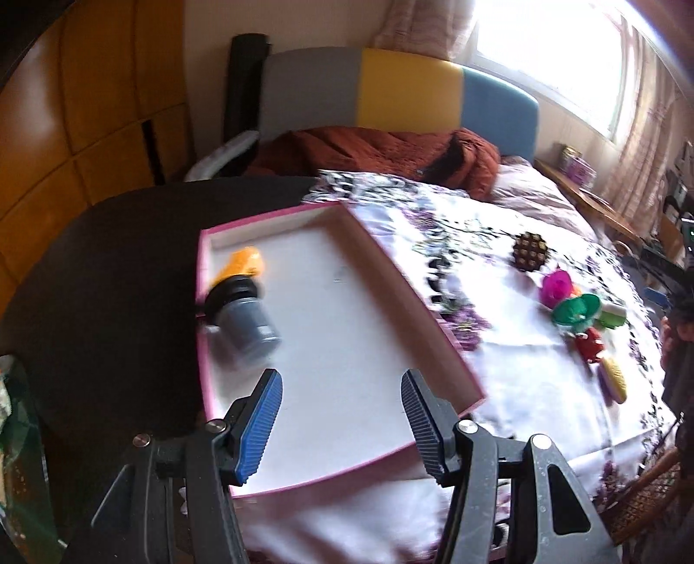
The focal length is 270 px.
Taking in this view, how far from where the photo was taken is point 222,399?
19.2 centimetres

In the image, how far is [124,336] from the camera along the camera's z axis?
0.23 m

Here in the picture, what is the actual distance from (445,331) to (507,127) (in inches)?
41.57

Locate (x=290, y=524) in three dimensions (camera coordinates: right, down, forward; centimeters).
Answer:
(-3.4, 15.1, 13.4)

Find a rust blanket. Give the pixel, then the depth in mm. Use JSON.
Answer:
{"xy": [372, 148], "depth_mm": 706}

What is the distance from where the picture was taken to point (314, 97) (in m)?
0.76

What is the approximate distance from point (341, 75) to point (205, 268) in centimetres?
90.9

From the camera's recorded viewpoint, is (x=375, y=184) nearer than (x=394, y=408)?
No

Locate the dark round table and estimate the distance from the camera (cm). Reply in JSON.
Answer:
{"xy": [112, 269], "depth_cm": 30.1}

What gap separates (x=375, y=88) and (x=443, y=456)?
3.442 ft

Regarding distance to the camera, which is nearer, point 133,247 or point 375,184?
point 133,247

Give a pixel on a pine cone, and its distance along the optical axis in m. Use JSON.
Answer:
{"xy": [529, 252], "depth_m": 0.314}

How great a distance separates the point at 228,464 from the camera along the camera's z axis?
61 millimetres

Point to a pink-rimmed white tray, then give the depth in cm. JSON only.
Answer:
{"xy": [340, 325], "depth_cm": 24.7}

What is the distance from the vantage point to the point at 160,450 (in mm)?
62

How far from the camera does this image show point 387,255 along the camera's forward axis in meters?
0.27

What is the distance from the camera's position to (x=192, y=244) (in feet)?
1.09

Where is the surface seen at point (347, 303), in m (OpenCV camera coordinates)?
(0.006, 0.001, 0.265)

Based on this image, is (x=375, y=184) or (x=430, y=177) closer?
(x=375, y=184)

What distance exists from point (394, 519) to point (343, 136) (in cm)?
88.0

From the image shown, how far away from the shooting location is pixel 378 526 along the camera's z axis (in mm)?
134

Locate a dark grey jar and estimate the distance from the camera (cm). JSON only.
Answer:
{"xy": [245, 318], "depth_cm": 19.3}
